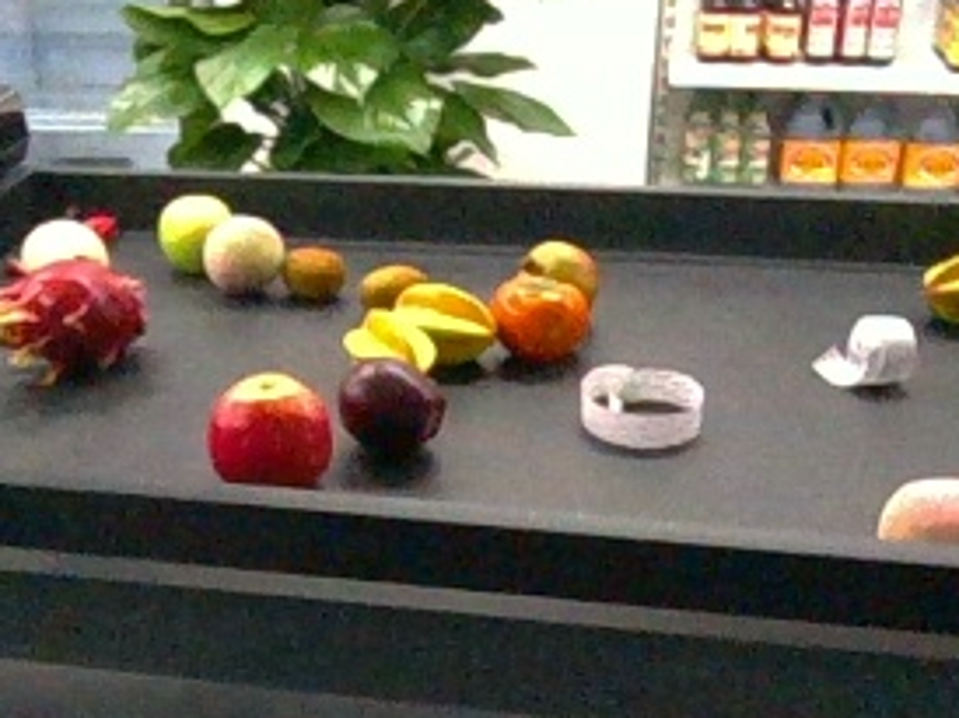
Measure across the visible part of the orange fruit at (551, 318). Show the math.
Real size ~ 8.6 cm
Opposite edges: (495, 318), (589, 318)
Size in the image = 589 - 495 = 94 px
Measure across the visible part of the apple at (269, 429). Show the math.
Real size ~ 9.5 cm
Opposite edges: (208, 429), (330, 429)
Size in the image = 330 - 208 = 122 px
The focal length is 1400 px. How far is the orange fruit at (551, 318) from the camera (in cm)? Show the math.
Depth = focal length * real size / size in the image = 1400 * 8.6 / 94 = 128.1 cm
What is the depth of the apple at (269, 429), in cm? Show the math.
Depth = focal length * real size / size in the image = 1400 * 9.5 / 122 = 109.0 cm
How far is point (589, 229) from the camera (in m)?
1.539
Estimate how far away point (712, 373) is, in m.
1.250
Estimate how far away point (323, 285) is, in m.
1.438
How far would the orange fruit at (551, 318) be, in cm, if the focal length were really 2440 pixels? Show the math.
Depth = focal length * real size / size in the image = 2440 * 8.6 / 94 = 223.2 cm
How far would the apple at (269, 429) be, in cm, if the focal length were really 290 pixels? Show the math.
Depth = focal length * real size / size in the image = 290 * 9.5 / 122 = 22.6 cm
